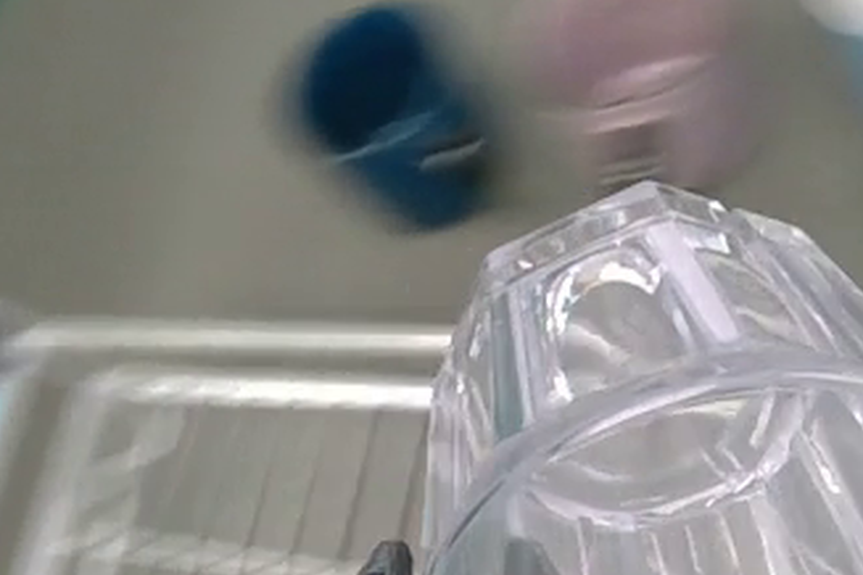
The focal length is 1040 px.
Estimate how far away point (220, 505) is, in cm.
54.3
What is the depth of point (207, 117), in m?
0.65
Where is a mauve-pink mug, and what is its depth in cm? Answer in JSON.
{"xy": [632, 35], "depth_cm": 50.5}
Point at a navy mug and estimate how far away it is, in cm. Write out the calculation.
Position in the image: (354, 77)
Endpoints: (337, 25), (451, 221)
Apparent size = √((451 - 337)² + (221 - 25)²) = 227 px
True size ≈ 11.2 cm
Depth = focal length · true size / apparent size = 1040 · 11.2 / 227 = 51.3 cm
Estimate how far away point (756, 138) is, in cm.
49.7
